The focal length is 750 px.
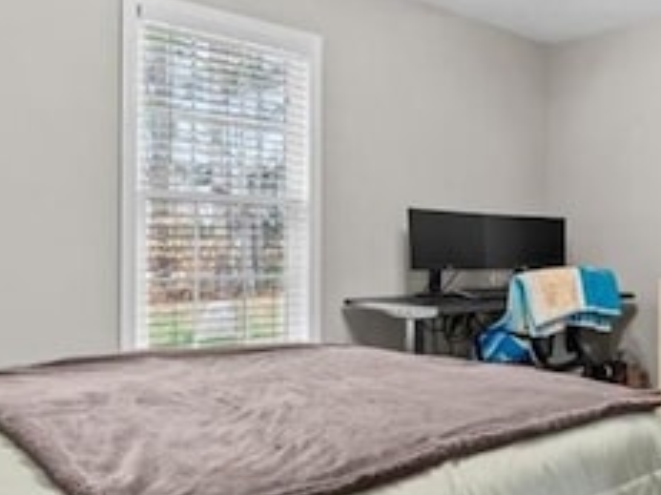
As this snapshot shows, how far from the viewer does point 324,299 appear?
4.03 m

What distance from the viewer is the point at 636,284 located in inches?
171

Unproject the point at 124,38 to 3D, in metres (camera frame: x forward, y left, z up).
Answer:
(3.54, 0.78, 0.86)

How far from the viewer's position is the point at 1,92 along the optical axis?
332cm

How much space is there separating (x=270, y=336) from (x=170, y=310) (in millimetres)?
498

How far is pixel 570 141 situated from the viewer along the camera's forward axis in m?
4.78

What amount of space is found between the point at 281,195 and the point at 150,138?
2.12ft

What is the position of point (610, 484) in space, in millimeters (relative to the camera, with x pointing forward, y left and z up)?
(1448, -574, -494)

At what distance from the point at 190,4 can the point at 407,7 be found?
1.24 metres

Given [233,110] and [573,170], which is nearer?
[233,110]

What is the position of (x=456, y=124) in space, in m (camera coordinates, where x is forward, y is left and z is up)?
(4.51, -0.78, 0.74)

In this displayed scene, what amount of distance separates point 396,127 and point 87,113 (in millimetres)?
1535

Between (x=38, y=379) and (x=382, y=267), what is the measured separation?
7.27 feet

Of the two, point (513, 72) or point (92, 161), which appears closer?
point (92, 161)

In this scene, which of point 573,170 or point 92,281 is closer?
point 92,281

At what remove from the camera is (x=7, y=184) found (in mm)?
3326

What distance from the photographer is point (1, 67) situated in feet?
10.9

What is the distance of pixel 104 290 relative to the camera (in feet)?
11.5

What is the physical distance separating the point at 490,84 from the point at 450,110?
40 centimetres

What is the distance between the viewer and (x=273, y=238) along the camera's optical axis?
394cm

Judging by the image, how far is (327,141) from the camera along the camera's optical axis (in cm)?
405
